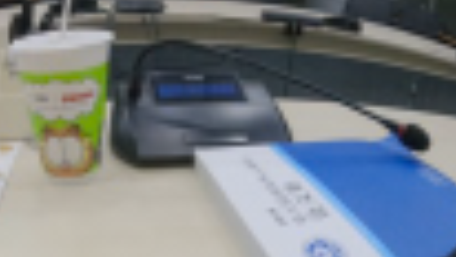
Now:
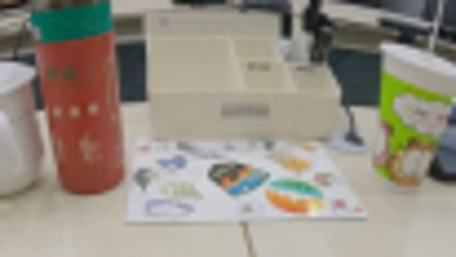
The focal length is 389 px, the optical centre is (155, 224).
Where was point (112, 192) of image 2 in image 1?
out of view
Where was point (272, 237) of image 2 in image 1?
out of view
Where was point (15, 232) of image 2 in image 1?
out of view
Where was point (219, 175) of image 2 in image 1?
out of view
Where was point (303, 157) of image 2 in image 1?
out of view
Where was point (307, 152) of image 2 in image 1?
out of view
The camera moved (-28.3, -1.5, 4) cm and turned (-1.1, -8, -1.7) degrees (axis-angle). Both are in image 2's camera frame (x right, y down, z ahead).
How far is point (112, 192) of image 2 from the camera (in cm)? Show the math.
In image 1: out of view, so can't triangulate
Depth ≈ 35.2 cm
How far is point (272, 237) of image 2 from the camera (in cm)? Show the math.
In image 1: out of view, so can't triangulate
Depth ≈ 29.5 cm
